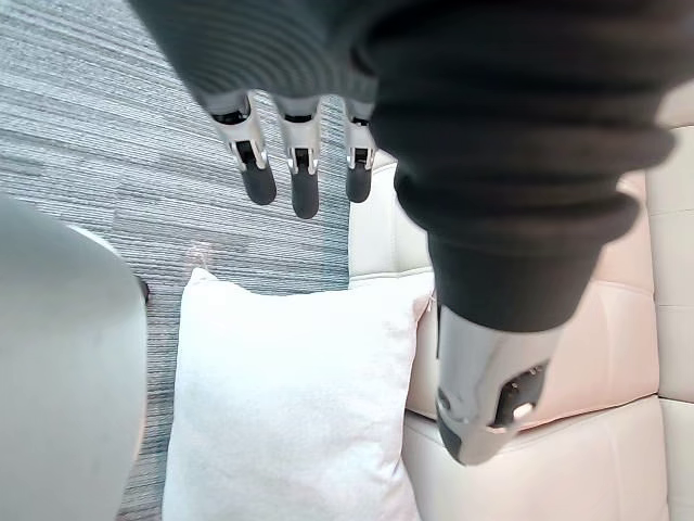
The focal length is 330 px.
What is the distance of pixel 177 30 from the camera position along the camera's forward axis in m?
0.062

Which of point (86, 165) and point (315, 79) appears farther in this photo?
point (86, 165)

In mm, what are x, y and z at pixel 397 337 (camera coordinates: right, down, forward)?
(51, 82, 398)

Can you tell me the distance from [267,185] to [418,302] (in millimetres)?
318

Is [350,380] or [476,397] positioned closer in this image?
[476,397]

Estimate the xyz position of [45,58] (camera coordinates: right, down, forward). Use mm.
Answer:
(-448, -305, 468)

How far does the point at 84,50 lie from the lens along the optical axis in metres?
0.494

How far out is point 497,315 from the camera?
2.47 inches

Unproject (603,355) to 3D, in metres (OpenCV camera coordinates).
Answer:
(0.362, 0.125, 0.480)

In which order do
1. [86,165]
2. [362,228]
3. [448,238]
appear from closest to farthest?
1. [448,238]
2. [86,165]
3. [362,228]

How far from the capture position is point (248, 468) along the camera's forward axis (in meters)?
0.364

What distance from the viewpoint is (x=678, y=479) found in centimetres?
63.6

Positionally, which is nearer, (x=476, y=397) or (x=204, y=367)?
(x=476, y=397)

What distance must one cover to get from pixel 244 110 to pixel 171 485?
0.509 metres

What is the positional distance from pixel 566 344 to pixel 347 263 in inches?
17.14

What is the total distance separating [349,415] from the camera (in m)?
0.350

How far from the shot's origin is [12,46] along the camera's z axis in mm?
447

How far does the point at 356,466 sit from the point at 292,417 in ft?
0.275

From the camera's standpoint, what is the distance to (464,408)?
0.080 meters

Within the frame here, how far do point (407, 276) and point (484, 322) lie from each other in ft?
1.401

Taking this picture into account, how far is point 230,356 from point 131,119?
408mm

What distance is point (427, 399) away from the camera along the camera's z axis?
432mm

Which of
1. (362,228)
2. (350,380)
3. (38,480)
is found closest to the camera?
(38,480)
